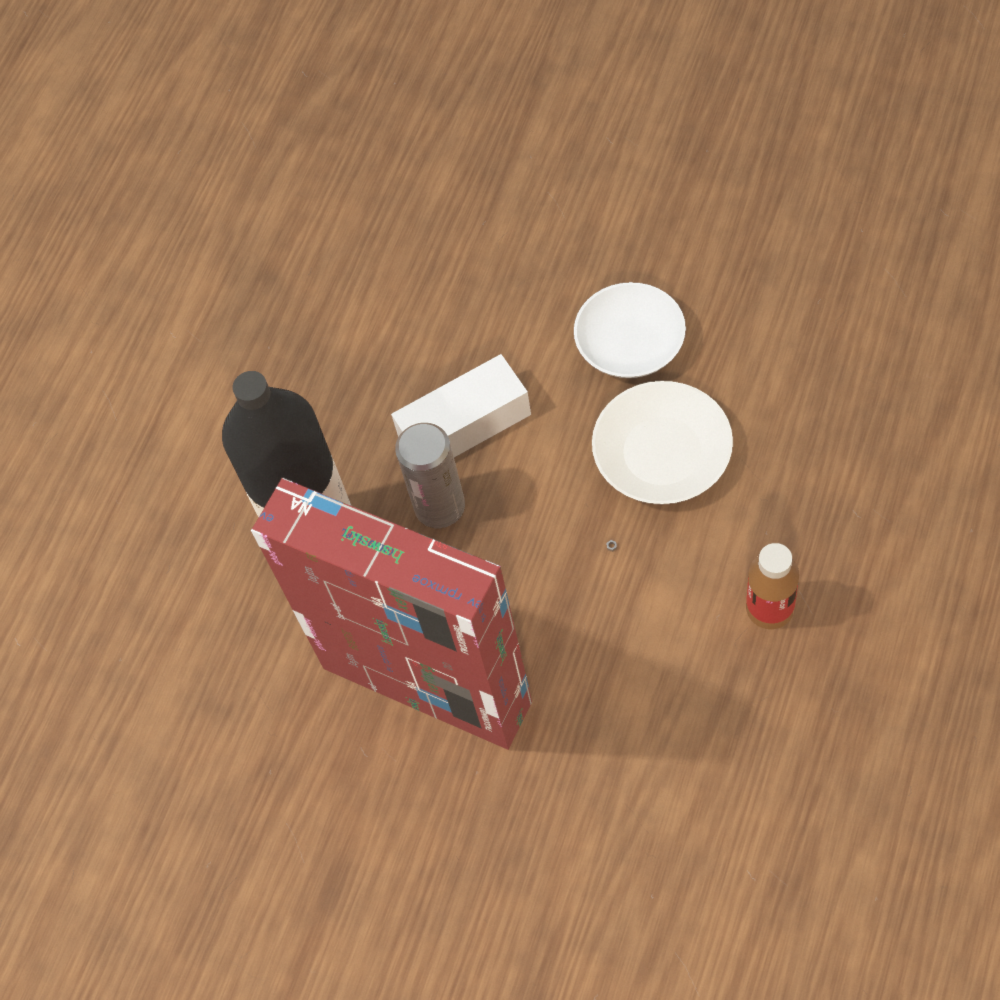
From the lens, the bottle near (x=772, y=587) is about 5.1 ft away.
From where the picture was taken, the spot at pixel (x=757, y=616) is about 5.3 ft away.
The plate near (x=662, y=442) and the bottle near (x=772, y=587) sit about 0.8 ft from each other.
